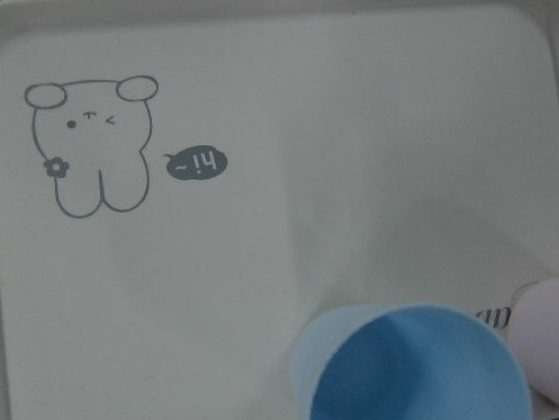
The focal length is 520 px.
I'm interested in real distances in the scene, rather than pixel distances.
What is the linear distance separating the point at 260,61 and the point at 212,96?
3.0cm

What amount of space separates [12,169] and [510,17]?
0.260m

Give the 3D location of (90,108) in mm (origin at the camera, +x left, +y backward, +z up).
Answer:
(88, -239, 47)

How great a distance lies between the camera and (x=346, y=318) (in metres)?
0.202

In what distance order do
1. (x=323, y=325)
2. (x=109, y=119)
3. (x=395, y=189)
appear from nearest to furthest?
1. (x=323, y=325)
2. (x=109, y=119)
3. (x=395, y=189)

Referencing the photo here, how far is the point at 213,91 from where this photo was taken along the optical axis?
25.0 cm

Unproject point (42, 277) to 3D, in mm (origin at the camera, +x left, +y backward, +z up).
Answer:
(106, -231, -30)

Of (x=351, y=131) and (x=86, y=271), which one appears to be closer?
(x=86, y=271)

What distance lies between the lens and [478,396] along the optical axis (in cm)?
20.2

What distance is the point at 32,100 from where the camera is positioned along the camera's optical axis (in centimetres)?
23.5

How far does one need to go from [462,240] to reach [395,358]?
6.9 cm

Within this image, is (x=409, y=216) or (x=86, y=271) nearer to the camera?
(x=86, y=271)

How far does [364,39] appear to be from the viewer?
0.264 metres

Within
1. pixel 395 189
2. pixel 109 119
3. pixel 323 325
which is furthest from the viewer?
pixel 395 189

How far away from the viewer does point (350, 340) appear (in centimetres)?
25.0

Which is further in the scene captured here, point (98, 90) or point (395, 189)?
point (395, 189)

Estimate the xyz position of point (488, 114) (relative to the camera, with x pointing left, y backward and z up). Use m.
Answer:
(-0.108, -0.273, 0.049)

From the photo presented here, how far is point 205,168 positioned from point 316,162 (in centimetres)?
5.4

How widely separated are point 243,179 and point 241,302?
0.190 ft

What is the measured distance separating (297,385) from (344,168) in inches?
4.22

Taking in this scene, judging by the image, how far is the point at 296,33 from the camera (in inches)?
10.17

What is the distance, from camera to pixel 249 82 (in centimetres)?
25.3

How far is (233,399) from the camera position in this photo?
0.792ft
